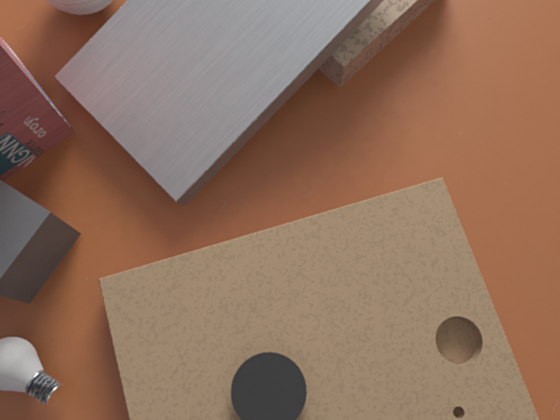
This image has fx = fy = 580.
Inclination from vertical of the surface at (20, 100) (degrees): 0
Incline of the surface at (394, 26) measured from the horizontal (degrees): 89
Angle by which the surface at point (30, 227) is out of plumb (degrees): 90
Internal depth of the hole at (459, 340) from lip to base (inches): 0.4
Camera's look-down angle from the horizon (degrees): 75
